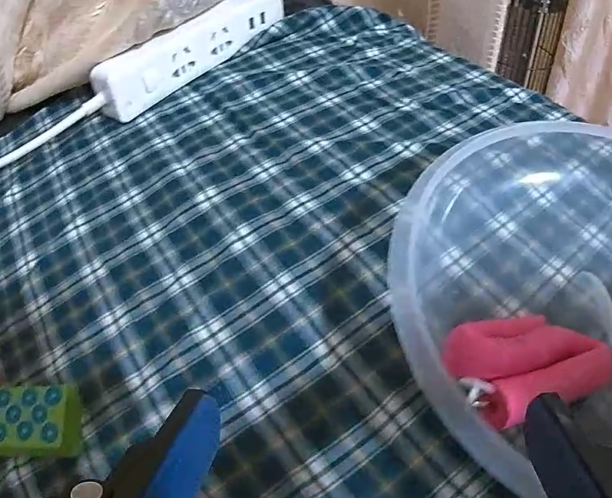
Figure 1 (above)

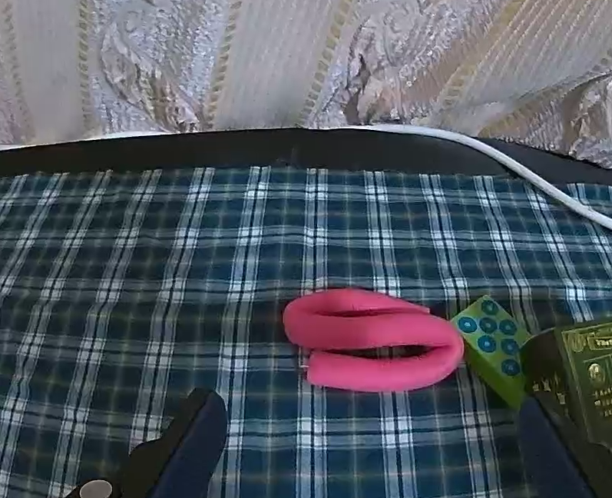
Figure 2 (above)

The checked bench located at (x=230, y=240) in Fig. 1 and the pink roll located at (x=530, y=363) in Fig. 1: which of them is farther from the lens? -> checked bench
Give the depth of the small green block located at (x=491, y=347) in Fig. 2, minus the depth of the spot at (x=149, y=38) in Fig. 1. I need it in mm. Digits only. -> -115
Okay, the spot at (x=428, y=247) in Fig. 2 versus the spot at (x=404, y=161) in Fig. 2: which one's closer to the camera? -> spot at (x=428, y=247) in Fig. 2
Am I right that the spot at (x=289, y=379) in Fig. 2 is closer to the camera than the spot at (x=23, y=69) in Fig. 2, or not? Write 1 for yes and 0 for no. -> 1
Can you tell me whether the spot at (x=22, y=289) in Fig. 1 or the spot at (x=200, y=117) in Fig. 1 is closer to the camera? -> spot at (x=22, y=289) in Fig. 1
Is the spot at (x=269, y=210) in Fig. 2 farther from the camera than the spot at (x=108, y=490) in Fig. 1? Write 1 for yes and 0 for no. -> 1
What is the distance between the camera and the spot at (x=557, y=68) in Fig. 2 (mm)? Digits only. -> 243
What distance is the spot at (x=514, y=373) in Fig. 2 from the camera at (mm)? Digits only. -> 198
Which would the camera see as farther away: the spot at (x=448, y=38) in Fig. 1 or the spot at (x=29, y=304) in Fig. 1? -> spot at (x=448, y=38) in Fig. 1
